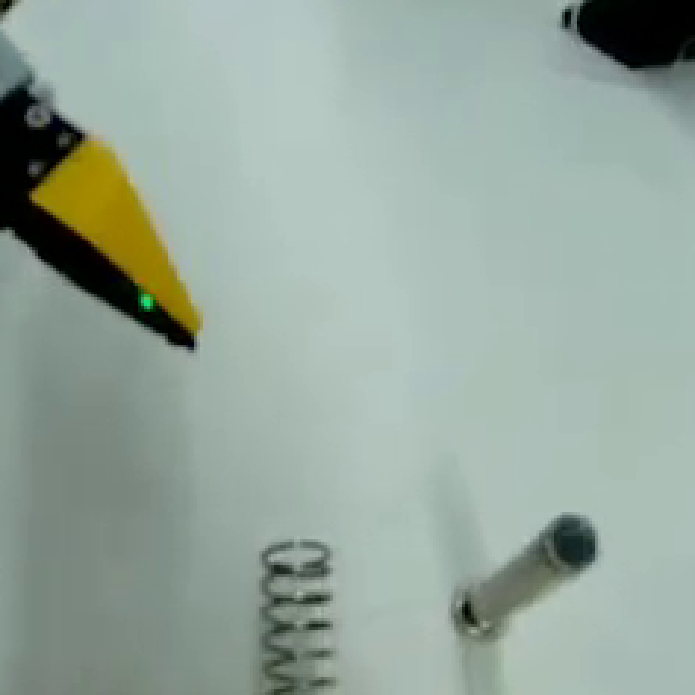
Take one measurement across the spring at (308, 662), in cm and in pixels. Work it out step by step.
Real size ≈ 1.9 cm
Endpoints: (260, 662), (337, 662)
Apparent size = 337 - 260 = 77 px
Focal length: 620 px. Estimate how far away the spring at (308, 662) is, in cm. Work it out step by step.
Depth = focal length × real size / apparent size = 620 × 1.9 / 77 = 15.3 cm
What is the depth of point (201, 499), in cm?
16.9
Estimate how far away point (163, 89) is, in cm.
27.0
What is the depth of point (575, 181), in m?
0.253
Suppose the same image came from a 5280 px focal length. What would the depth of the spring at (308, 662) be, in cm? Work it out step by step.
Depth = focal length × real size / apparent size = 5280 × 1.9 / 77 = 130.3 cm
